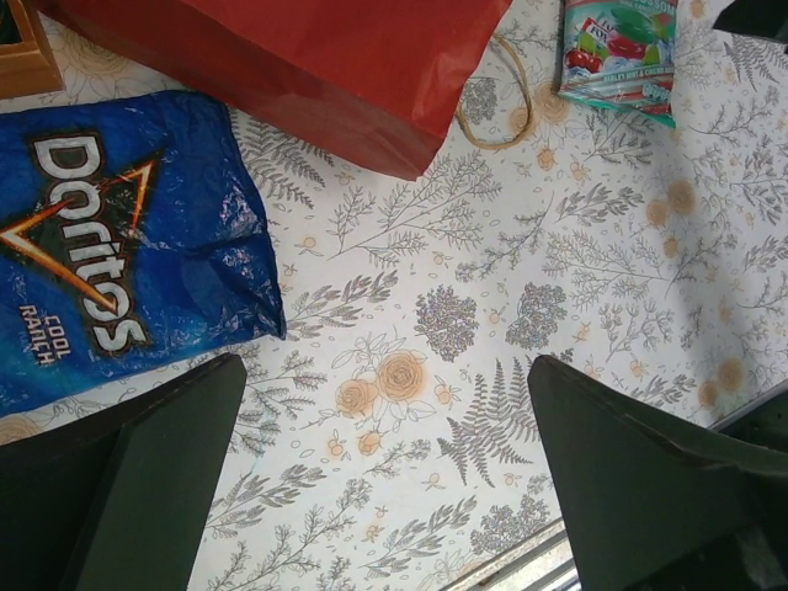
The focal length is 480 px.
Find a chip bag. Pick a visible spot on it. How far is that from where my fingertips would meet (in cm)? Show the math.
Where the fingertips would meet: at (384, 362), depth: about 14.9 cm
Chip bag: at (138, 267), depth: about 29.5 cm
Ahead = object depth - fingertip depth = 29.5 - 14.9 = 14.6 cm
Right of the fingertips: about -15.7 cm
Down from the fingertips: about -4.0 cm
Total distance = sqrt(ahead^2 + right^2 + down^2) = sqrt(14.6^2 + (-15.7)^2 + (-4.0)^2) = 21.8 cm
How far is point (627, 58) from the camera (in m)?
0.442
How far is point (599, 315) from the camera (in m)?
0.458
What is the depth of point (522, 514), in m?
0.425
